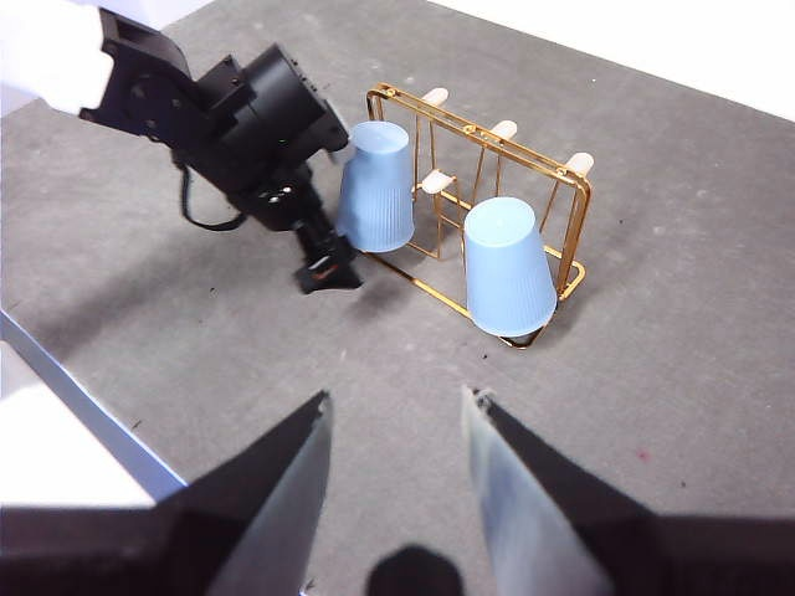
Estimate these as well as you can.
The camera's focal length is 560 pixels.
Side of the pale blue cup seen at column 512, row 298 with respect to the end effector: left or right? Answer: right
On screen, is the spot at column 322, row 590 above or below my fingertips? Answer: below
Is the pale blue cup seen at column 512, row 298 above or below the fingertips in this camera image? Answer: above
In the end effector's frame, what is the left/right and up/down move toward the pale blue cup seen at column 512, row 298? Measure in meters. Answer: right 0.088, then down 0.098
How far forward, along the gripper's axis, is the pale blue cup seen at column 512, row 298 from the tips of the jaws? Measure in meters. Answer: 0.317
